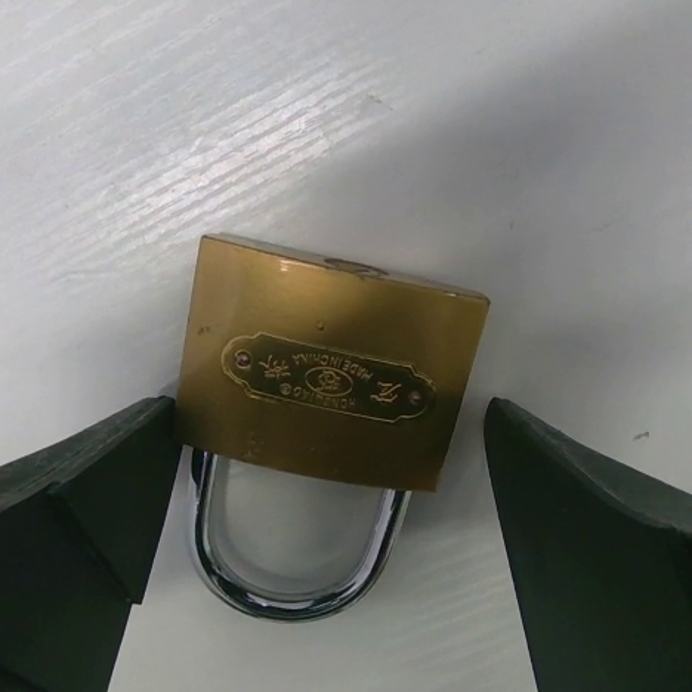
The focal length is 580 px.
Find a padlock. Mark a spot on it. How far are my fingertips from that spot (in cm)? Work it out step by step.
Where the fingertips would meet: pixel (331, 405), depth ≈ 15.0 cm
Padlock: pixel (328, 365), depth ≈ 13.1 cm
Ahead = object depth - fingertip depth = 13.1 - 15.0 = -1.9 cm
Right of the fingertips ≈ 0.0 cm
Down from the fingertips ≈ -1.1 cm
Distance = √(ahead² + right² + down²) = √((-1.9)² + 0.0² + (-1.1)²) = 2.2 cm
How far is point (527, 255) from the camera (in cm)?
14.1
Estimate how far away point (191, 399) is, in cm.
13.6
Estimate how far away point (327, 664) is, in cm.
17.3
